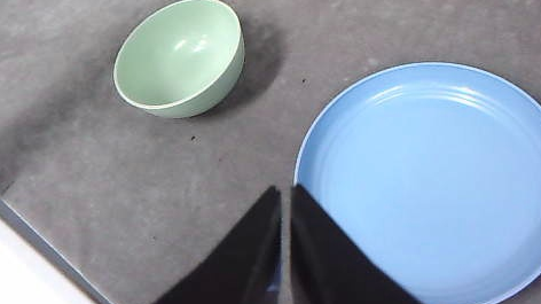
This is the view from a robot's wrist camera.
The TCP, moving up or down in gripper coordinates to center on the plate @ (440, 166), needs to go 5.4 in down.
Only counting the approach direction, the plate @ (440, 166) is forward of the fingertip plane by 9.7 in.
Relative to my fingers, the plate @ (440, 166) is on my right.
